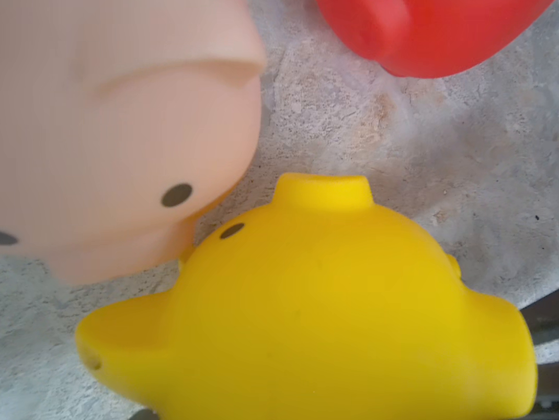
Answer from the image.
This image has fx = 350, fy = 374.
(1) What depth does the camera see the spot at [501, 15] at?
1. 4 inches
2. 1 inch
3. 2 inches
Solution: 1
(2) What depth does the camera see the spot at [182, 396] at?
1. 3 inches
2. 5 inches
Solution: 1
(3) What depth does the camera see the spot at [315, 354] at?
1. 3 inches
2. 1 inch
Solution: 1
